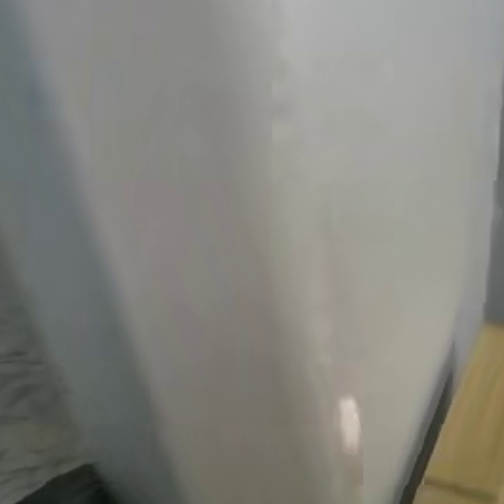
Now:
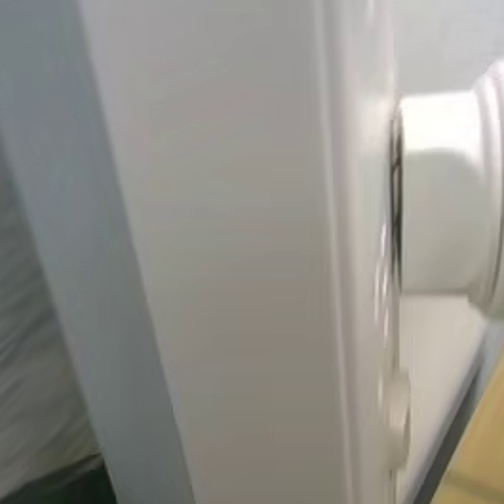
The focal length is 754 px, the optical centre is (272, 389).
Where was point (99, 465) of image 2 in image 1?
on the gripper
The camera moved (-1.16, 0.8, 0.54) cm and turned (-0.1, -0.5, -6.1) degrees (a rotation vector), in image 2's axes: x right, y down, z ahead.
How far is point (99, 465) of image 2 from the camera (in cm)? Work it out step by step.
Match in image 1: it moves with the camera, so can't triangulate
Depth ≈ 8.6 cm
